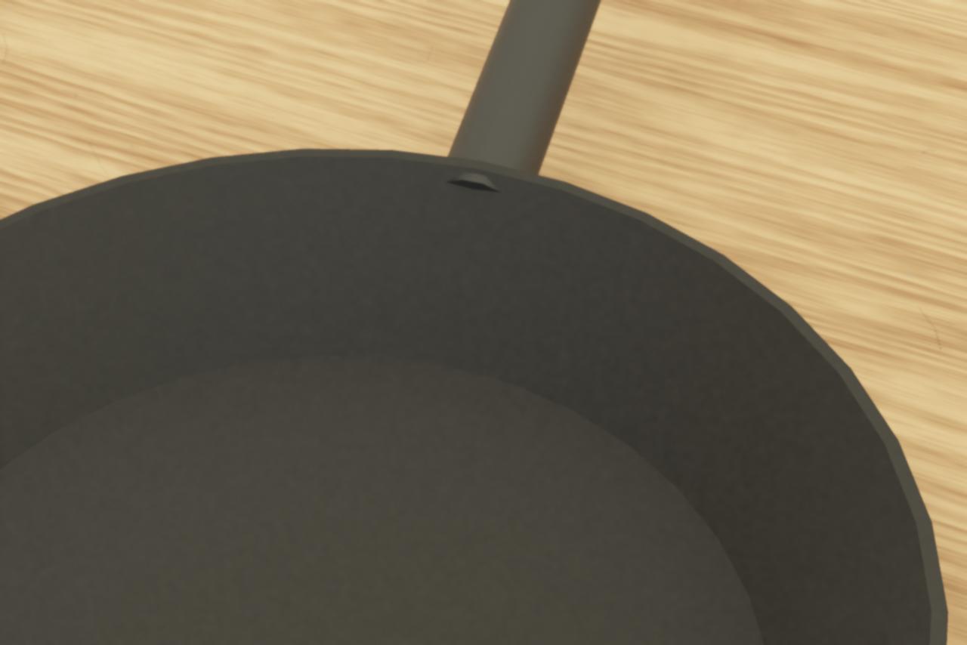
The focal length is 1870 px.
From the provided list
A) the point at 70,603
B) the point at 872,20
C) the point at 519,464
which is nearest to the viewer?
the point at 70,603

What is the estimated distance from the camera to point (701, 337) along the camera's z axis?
0.406m

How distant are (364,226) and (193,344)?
4.9cm

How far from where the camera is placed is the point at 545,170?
49.7 cm

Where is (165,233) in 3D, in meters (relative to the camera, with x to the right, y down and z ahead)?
(-0.073, -0.020, 0.429)

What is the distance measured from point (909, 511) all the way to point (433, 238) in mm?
134

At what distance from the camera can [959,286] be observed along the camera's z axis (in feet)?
1.516

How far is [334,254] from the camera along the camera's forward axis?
1.429 ft

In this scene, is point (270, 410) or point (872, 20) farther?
point (872, 20)

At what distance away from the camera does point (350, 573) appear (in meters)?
0.394

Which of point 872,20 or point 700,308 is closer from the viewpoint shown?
point 700,308

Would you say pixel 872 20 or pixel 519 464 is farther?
pixel 872 20

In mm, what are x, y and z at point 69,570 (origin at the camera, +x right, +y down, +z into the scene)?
(-88, 53, 396)

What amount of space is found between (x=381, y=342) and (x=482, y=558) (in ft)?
0.220

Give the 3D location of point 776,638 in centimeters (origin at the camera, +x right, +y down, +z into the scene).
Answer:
(5.9, 6.4, 37.7)

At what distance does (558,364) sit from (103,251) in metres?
0.107

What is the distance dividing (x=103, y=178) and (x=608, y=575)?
0.188 meters

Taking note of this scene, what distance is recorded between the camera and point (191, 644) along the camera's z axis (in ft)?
1.252

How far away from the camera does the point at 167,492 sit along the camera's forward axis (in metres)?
0.411

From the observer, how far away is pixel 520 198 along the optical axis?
16.71 inches

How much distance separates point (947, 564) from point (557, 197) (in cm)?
11.7

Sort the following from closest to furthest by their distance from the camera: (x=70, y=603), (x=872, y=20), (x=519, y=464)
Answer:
(x=70, y=603) → (x=519, y=464) → (x=872, y=20)

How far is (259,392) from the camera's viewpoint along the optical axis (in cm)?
43.3
